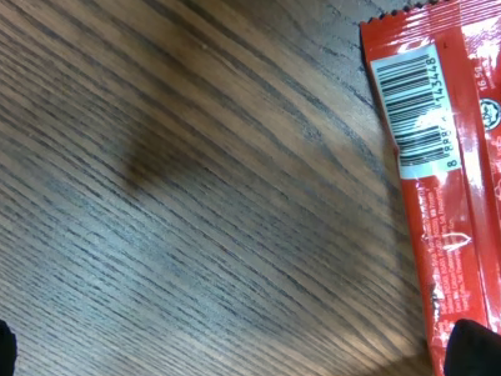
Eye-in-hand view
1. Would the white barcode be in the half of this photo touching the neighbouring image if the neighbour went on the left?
No
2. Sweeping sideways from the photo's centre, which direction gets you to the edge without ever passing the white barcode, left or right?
Left
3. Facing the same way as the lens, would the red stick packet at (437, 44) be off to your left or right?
Right
